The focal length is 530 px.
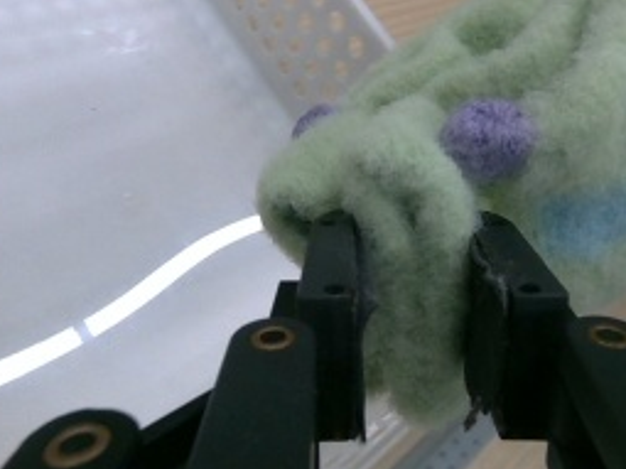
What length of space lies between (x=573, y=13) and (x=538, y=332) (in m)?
0.06

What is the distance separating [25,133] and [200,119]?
0.07 metres

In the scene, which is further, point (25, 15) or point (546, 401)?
point (25, 15)

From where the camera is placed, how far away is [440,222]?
82mm

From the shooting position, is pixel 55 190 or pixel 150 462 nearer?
pixel 150 462

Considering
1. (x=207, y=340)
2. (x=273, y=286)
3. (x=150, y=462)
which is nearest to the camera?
(x=150, y=462)

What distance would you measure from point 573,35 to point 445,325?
0.05 m

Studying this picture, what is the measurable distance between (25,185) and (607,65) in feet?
0.72

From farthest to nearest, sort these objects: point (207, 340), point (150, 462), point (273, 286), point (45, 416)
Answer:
1. point (273, 286)
2. point (207, 340)
3. point (45, 416)
4. point (150, 462)

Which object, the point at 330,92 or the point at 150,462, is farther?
the point at 330,92

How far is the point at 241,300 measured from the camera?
239mm

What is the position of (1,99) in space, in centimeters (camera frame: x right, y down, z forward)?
(-13.3, -5.8, 24.0)

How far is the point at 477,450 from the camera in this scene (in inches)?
6.14

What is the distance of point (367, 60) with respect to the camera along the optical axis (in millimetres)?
228

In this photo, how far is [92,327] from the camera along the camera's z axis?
21.4 centimetres

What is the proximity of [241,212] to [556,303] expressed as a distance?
20.3 centimetres

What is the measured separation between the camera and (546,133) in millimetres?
81

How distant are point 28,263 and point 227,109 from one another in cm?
11.8

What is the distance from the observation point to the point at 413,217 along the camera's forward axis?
3.33 inches

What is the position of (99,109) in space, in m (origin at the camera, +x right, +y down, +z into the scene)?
(-0.098, -0.058, 0.254)

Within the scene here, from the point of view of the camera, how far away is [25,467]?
2.14 inches

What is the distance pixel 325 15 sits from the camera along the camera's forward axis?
237 mm

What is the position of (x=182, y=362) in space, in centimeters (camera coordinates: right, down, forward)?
(-5.1, 5.1, 22.0)
